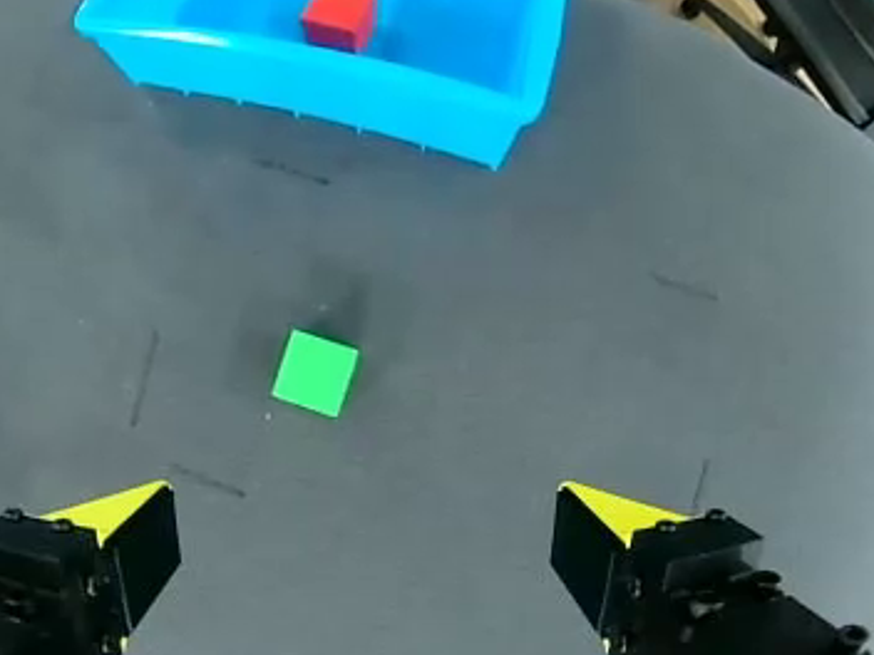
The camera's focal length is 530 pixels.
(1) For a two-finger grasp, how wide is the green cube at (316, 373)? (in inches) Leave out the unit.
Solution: 1.2
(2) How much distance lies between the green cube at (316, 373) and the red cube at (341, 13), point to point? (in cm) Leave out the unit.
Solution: 17.6
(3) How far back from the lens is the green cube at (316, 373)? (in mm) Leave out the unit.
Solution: 217
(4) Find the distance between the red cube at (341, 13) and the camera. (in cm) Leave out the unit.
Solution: 23.4
